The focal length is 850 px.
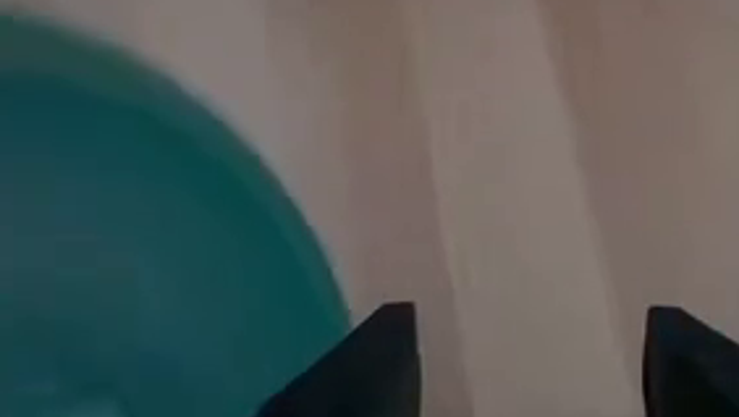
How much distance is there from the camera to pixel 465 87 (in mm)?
265

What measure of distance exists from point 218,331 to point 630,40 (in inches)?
6.19

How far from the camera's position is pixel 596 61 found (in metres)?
0.267

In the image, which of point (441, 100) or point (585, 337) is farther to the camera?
point (441, 100)

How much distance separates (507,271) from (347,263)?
45 millimetres

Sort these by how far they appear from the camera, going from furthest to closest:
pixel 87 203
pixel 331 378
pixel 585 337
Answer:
pixel 87 203 → pixel 585 337 → pixel 331 378

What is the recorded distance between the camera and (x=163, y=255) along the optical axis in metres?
0.245

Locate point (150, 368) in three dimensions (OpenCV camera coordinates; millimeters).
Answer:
(-58, 42, 232)

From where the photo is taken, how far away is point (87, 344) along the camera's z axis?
0.235 m

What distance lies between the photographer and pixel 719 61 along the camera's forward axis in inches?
10.42

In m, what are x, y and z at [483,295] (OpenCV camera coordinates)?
(0.032, 0.024, 0.235)

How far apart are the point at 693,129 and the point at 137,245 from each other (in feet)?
0.555

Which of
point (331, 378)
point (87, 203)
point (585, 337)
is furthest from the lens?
point (87, 203)

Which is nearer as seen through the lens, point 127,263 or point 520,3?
point 127,263

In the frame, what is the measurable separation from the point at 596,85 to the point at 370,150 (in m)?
0.074

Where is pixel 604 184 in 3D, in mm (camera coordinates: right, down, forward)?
(70, -7, 248)

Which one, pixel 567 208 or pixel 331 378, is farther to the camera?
pixel 567 208

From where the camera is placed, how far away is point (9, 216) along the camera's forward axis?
0.831 ft

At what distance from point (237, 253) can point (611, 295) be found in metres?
0.106

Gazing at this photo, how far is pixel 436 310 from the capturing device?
234 mm

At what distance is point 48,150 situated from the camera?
0.860 feet

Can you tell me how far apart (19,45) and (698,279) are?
22.1 cm

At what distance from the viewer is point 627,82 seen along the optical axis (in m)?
0.263
